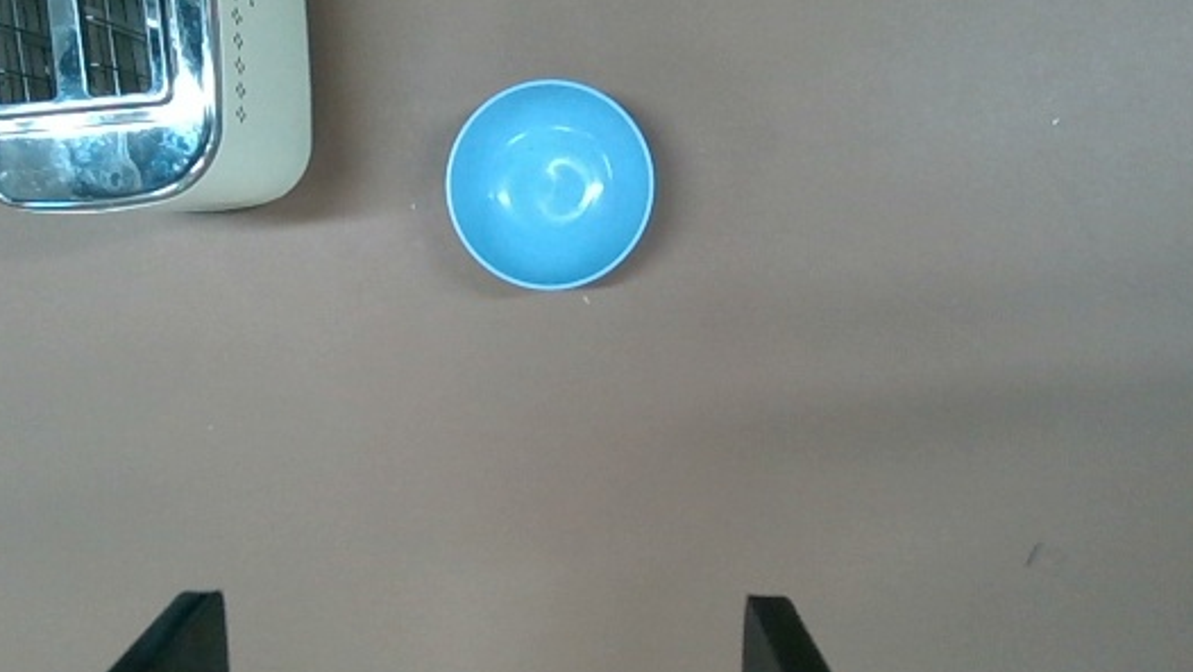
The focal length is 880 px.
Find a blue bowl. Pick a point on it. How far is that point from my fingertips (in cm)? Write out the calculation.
Where the fingertips would meet: at (484, 648), depth ≈ 16.4 cm
Blue bowl: at (550, 164), depth ≈ 60.4 cm
Forward = object depth - fingertip depth = 60.4 - 16.4 = 44.0 cm
Right of the fingertips ≈ 1.7 cm
Down from the fingertips ≈ -16.6 cm
Distance = √(forward² + right² + down²) = √(44.0² + 1.7² + (-16.6)²) = 47.1 cm
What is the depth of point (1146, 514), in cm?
62.1
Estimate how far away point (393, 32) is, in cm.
61.8
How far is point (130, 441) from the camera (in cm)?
66.3
